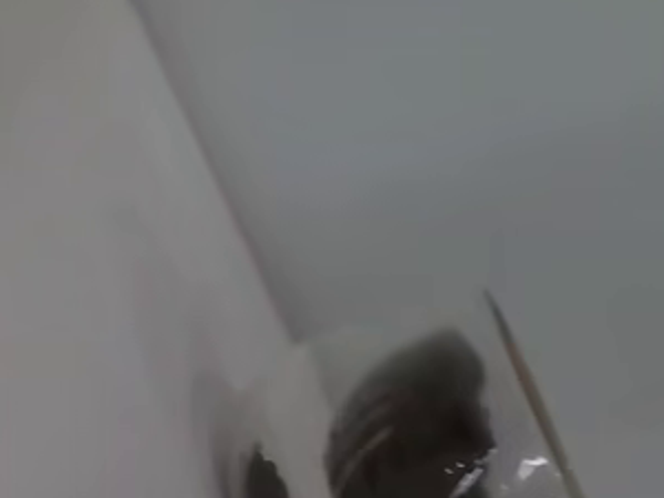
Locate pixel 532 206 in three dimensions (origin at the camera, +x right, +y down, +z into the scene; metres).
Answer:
(0.084, -0.017, 0.575)

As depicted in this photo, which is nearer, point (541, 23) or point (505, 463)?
point (505, 463)

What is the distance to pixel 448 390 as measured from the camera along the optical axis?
332mm

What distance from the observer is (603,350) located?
590mm

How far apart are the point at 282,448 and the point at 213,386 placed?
3.6cm

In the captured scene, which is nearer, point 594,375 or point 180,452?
point 180,452

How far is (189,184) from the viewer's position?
491mm

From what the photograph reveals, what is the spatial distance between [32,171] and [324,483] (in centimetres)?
10.9

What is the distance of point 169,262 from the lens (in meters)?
0.400

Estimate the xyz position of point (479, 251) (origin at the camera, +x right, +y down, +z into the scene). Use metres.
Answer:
(0.062, 0.001, 0.579)

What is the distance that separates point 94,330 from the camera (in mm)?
289

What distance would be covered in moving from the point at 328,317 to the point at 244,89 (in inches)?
4.09

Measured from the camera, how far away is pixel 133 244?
1.192 feet

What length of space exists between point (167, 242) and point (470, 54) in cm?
19.9

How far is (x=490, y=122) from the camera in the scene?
1.857ft

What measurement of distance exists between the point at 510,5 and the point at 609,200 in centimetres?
9.1

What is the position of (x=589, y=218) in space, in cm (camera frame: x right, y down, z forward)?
(10.8, -1.3, 57.7)

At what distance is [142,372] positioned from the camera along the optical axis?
31.4 cm

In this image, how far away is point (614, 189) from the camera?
574 millimetres

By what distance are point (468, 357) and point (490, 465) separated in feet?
0.094

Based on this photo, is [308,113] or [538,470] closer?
[538,470]
